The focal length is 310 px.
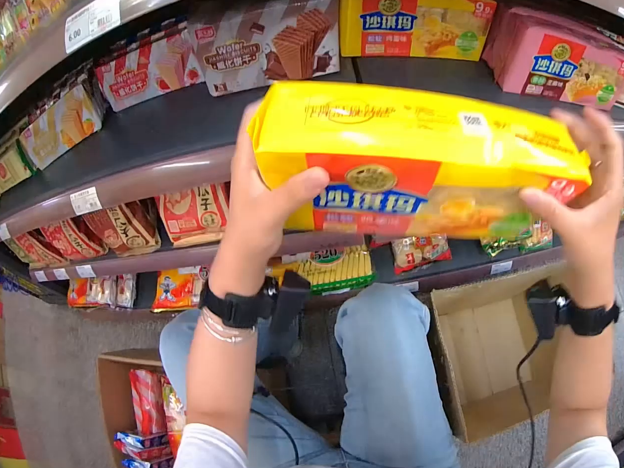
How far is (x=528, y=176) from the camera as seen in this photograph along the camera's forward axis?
0.166 metres

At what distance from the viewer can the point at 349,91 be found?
18.1cm

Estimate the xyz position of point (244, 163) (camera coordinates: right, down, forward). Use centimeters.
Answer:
(-5.3, -5.2, 22.9)

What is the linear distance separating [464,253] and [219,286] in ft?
2.697

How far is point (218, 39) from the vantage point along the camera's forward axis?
344mm

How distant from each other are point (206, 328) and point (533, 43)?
1.740 ft

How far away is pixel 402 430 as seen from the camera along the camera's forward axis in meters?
0.405

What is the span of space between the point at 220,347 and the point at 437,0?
20.55 inches

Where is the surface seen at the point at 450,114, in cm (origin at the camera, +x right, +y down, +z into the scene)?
(8.6, -7.7, 17.0)

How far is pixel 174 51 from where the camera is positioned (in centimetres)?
40.4

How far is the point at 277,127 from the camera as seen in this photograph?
0.590 feet

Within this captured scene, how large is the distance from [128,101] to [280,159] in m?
0.489

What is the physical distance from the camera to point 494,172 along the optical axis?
0.166 meters

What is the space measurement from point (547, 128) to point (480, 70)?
334mm

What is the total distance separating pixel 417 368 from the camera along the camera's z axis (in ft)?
1.423

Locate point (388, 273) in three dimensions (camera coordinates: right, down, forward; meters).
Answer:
(0.221, 0.118, 0.876)

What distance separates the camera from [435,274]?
0.871 m

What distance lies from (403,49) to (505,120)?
336mm
